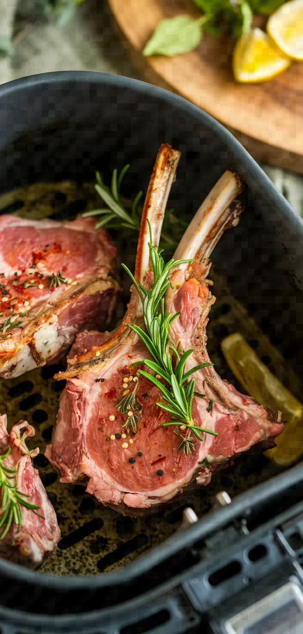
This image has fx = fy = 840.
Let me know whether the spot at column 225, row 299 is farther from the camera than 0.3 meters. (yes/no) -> Yes.
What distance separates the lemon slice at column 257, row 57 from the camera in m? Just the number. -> 0.489
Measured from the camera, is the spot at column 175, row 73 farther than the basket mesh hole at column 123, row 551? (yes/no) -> Yes.
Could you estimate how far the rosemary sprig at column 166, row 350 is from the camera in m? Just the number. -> 0.381
